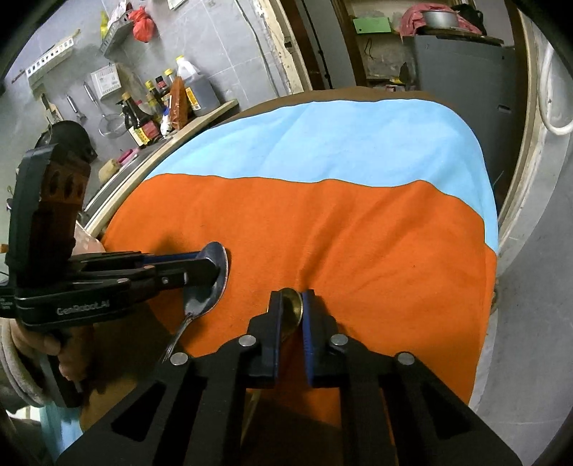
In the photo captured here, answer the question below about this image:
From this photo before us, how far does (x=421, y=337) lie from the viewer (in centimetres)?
8.5

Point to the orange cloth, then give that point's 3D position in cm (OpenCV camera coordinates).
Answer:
(357,244), at (4.2, 0.2, 12.8)

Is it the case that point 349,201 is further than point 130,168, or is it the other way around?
point 130,168

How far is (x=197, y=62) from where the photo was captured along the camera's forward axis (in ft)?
1.745

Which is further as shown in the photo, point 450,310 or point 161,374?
point 450,310

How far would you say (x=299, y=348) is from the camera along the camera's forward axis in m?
0.103

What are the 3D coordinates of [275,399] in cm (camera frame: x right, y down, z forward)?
(-0.6, 7.8, 8.9)

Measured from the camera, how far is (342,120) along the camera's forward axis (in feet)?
0.680

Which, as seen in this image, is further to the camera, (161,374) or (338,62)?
(338,62)

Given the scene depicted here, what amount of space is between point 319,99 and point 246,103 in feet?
1.631

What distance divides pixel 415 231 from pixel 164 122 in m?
0.868

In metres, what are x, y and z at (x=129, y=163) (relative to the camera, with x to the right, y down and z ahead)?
(-0.673, -0.332, 0.709)

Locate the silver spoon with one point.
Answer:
(204, 301)

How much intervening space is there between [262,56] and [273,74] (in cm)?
6.8

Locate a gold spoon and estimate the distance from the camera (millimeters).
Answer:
(291, 312), 110 millimeters

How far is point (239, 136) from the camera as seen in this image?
0.905 feet

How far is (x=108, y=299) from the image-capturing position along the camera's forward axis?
7.8 cm

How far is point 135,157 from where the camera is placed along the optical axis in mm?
722

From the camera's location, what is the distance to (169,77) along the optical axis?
588 millimetres

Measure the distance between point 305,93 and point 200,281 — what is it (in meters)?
0.319
